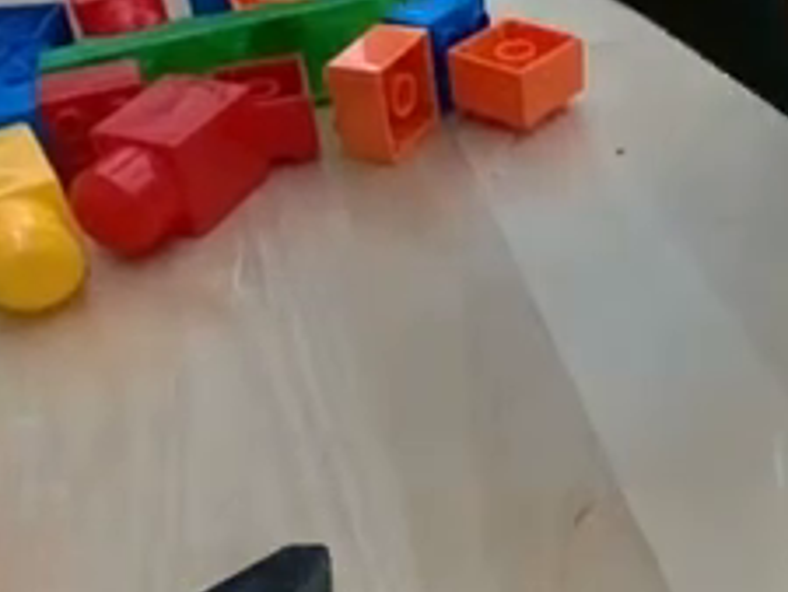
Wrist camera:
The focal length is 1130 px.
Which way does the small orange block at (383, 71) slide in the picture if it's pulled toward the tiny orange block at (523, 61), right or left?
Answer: Right.
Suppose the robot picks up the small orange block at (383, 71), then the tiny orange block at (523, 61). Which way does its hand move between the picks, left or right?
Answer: Right.
